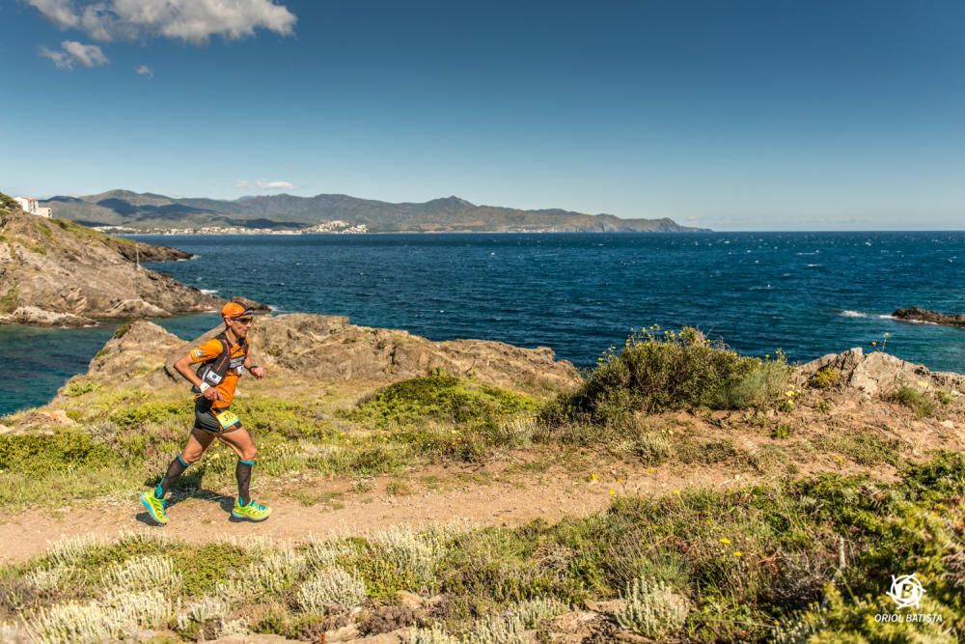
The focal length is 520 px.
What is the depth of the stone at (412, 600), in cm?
545.3
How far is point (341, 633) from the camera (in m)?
4.86
